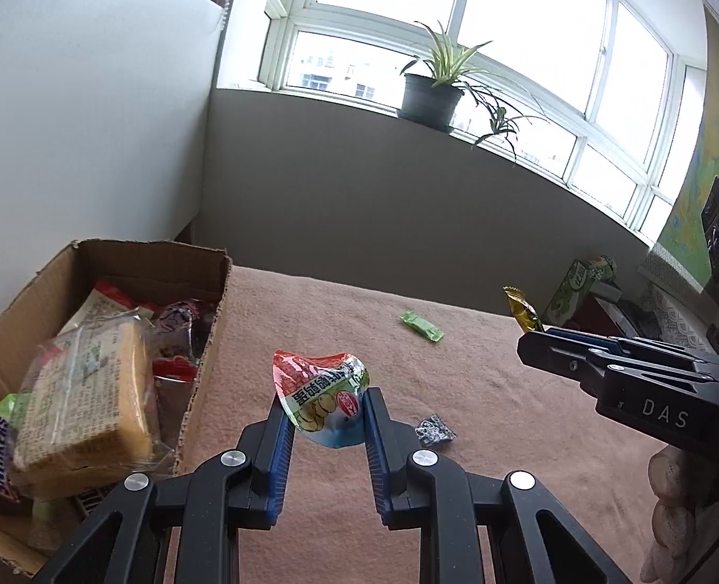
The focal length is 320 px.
Hey, which is nearer the camera, the spot at pixel <293, 216> or the spot at pixel <471, 451>?

the spot at pixel <471, 451>

Find the depth of the spot at pixel <185, 482>.

6.4 cm

What's the z-distance of the spot at pixel <435, 368> from the camera?

30.3 cm

Give me the depth of the spot at pixel <404, 403>.

25.7 cm

The spot at pixel <368, 143>: more than 89 cm from the lens or not?

no

The spot at pixel <194, 405> is how far from the camera?

14.3 cm

Distance between the spot at pixel <293, 216> and the spot at pixel <185, 482> please

75.6 cm

